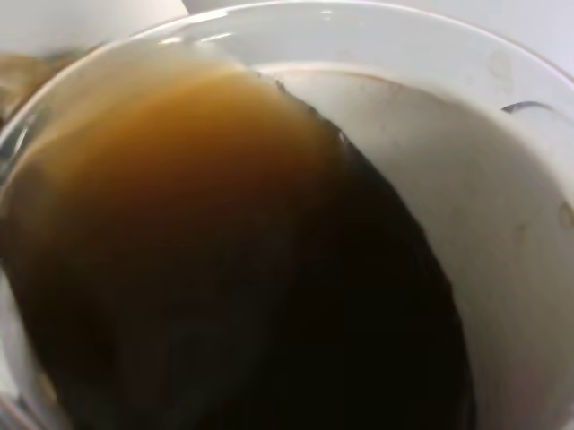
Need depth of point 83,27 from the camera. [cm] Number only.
31.1

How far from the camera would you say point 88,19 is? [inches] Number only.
12.4

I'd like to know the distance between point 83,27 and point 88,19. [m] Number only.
0.007

